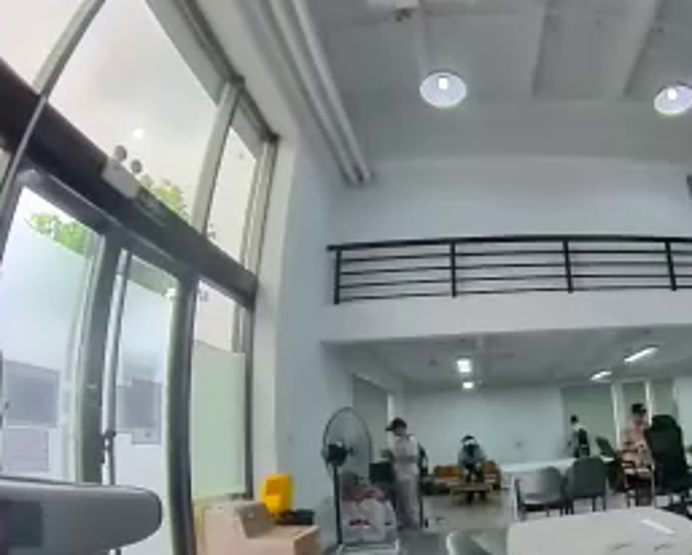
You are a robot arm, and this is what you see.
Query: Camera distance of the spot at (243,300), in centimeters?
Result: 402.6 centimeters
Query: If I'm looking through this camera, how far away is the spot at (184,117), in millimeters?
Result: 3833 millimeters
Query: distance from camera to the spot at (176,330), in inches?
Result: 125.3 inches
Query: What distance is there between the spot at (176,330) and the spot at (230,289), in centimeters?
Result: 75.0 centimeters
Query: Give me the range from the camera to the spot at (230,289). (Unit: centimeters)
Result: 384.1 centimeters
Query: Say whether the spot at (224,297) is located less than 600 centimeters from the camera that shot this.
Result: yes
